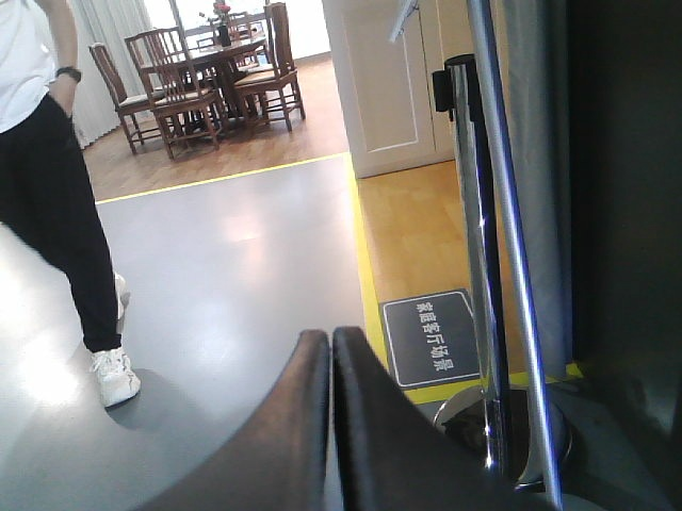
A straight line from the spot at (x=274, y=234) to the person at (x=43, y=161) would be 3.8 ft long.
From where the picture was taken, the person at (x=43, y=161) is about 4.4 ft away.
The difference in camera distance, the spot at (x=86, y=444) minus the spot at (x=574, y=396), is 0.7 ft.
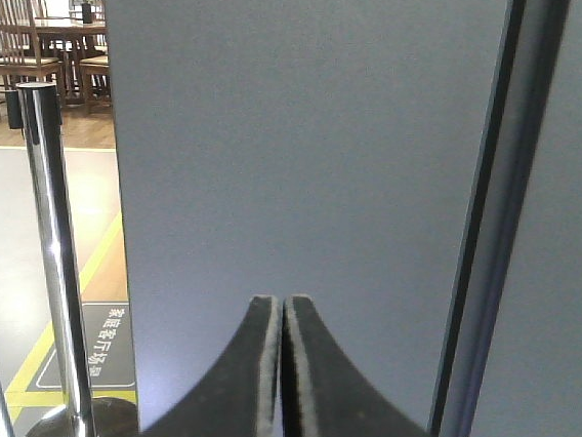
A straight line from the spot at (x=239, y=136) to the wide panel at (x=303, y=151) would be 0.2 ft long.
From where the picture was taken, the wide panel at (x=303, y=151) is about 1.6 ft away.
